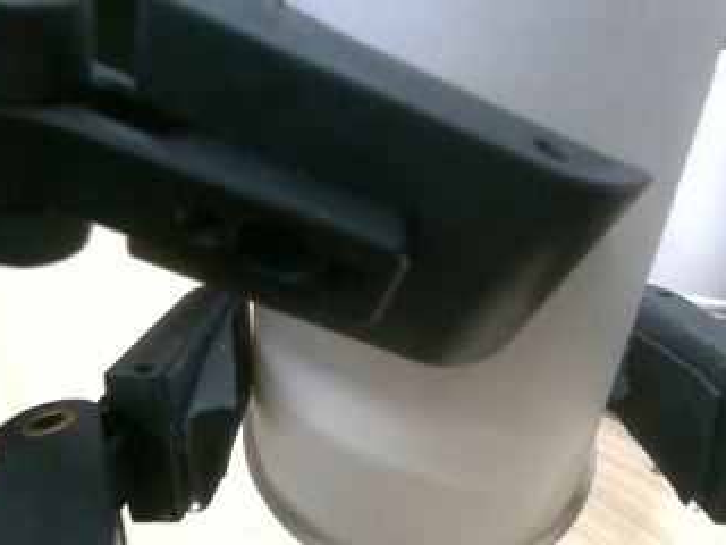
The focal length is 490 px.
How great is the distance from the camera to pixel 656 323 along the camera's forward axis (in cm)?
7.5

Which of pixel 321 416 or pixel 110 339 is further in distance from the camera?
pixel 110 339

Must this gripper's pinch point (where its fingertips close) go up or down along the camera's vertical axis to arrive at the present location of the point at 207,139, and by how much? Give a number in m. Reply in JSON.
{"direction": "up", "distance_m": 0.016}

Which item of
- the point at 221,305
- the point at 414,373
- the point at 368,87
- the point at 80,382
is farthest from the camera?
the point at 80,382

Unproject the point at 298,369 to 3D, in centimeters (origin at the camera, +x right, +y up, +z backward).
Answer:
(-0.8, -1.3, -6.5)

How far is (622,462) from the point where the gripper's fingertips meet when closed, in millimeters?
153

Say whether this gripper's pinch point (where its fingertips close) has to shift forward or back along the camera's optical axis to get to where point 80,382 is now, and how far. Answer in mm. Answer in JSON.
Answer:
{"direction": "forward", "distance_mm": 132}

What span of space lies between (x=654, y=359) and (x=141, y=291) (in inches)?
11.54

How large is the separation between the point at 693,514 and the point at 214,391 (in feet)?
0.666

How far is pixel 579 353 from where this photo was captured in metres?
0.059

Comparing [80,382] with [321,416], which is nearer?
[321,416]

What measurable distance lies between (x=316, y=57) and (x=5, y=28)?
0.062 ft

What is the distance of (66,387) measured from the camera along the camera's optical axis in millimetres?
242

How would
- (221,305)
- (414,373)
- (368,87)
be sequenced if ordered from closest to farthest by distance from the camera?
(368,87) < (414,373) < (221,305)

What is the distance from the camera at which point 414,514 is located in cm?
6.8

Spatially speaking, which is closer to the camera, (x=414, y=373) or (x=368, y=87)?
(x=368, y=87)

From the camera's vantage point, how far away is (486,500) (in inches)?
2.64

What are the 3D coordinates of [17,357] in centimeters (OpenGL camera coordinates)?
(-17.9, -4.4, -25.9)

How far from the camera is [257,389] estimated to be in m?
0.077

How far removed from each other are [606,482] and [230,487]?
5.98 inches

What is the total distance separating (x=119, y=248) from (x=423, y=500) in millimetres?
333

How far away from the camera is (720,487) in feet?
0.208

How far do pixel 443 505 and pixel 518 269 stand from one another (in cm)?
4.2

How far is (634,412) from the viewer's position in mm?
78

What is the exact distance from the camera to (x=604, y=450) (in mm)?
210

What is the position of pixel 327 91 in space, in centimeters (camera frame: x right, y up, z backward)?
(-0.2, 1.2, -3.4)

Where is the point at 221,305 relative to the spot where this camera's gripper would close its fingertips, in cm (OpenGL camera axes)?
(-3.5, 0.1, 3.3)
